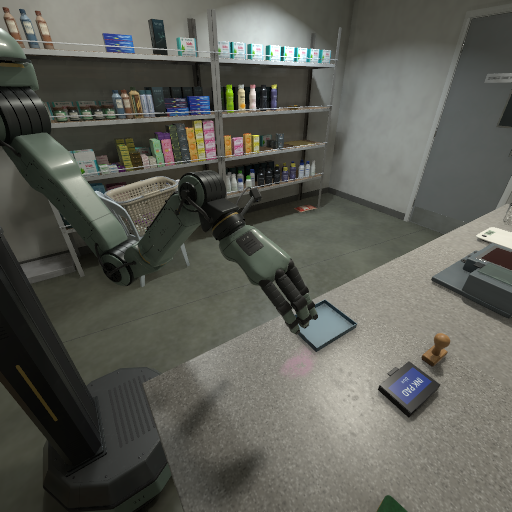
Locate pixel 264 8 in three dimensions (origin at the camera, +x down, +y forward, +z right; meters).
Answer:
(-2.504, 2.769, 0.086)

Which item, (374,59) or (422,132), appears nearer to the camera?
(422,132)

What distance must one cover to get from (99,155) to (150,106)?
727 mm

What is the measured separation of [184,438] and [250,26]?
349.3 cm

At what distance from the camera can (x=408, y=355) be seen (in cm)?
67.3

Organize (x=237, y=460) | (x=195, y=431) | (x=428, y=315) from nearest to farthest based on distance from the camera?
(x=237, y=460), (x=195, y=431), (x=428, y=315)

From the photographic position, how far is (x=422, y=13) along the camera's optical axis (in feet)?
9.031

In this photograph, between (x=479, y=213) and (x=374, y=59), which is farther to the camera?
(x=374, y=59)

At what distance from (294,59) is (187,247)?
223.8cm

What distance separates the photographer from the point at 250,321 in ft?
6.636

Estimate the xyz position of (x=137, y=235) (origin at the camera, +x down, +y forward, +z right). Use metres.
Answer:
(-0.162, 2.159, -0.935)

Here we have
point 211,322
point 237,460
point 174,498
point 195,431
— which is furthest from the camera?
point 211,322

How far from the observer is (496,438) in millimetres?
513

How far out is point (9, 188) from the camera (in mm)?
2298

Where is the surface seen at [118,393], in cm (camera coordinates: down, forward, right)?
(64.2, 127.7, -64.2)

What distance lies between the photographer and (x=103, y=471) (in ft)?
3.339

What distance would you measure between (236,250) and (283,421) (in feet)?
1.163

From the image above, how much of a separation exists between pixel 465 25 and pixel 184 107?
266.6 cm

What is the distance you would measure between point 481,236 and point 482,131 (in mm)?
2204

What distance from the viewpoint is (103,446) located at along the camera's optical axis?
1082 millimetres

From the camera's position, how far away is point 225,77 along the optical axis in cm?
285.2

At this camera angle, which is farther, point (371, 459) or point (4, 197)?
point (4, 197)

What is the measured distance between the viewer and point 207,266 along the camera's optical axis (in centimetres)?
264.7
